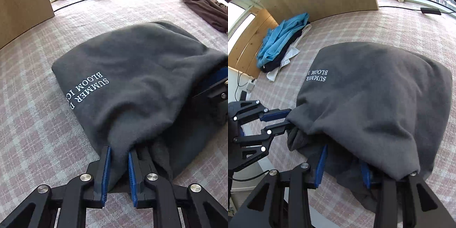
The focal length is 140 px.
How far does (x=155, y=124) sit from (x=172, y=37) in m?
0.122

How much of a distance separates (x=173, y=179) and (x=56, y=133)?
161 mm

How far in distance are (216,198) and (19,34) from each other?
55.7cm

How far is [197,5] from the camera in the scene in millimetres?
289

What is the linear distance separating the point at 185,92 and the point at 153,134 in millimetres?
54

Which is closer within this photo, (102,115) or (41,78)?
(102,115)

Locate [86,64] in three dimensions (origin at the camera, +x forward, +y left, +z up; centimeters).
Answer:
(16.4, 3.4, 6.0)

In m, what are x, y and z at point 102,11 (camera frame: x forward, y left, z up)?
(0.294, 0.034, 0.266)

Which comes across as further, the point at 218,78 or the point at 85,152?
the point at 85,152

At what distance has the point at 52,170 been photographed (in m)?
0.156

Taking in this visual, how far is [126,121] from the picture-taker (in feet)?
0.421

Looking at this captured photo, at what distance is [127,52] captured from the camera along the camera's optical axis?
163mm

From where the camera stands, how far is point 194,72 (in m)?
0.126

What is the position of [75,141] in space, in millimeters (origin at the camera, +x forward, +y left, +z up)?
(170, 49, -34)

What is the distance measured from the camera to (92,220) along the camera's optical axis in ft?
0.433

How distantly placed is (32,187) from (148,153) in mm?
155

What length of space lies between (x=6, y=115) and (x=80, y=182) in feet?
0.664

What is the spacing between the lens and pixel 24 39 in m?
0.273

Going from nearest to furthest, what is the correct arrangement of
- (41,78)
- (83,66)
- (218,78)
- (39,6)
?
1. (218,78)
2. (83,66)
3. (41,78)
4. (39,6)

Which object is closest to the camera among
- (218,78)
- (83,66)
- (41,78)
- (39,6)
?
(218,78)

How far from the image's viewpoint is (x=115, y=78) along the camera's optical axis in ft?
0.502

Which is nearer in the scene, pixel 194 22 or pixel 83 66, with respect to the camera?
pixel 83 66

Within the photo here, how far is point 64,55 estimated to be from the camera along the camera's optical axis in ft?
0.579
